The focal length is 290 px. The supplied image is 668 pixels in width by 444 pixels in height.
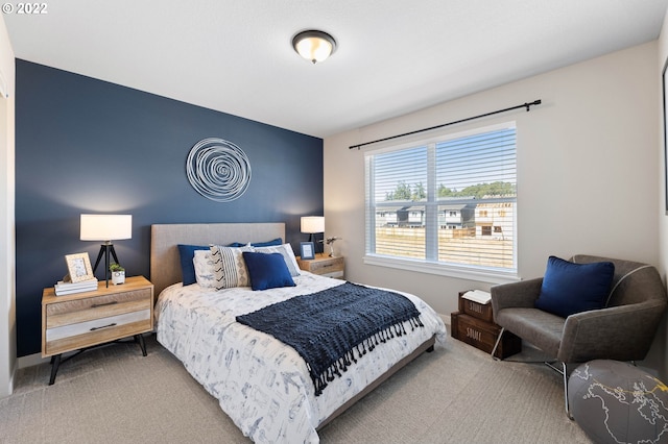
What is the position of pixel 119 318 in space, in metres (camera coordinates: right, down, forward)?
(-1.80, 0.81, 2.45)

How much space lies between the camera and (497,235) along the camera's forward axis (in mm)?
3061

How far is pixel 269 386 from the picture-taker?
5.11ft

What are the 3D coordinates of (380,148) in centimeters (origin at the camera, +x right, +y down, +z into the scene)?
(63, -100, 397)

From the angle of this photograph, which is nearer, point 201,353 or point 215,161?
point 201,353

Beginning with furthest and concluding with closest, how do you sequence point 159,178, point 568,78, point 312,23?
point 159,178 > point 568,78 > point 312,23

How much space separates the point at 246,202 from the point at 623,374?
3704 millimetres

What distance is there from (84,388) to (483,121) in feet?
13.7

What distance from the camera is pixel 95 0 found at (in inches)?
68.7

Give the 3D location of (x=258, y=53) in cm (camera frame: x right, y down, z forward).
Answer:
(-60, -134, 232)

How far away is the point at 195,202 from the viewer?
341 centimetres

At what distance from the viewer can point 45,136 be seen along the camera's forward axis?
2.52 metres

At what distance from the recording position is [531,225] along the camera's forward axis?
277 cm

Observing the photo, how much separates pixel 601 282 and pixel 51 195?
446cm

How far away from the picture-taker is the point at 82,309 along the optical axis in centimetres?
228

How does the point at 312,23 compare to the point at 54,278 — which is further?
the point at 54,278

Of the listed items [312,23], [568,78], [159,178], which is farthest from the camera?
[159,178]

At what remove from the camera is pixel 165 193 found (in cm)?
319

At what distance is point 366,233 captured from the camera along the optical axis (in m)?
4.21

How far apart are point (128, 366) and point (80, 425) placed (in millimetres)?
726

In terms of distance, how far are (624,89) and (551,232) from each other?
124cm

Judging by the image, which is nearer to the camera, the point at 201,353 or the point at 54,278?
the point at 201,353

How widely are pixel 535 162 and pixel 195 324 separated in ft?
10.8
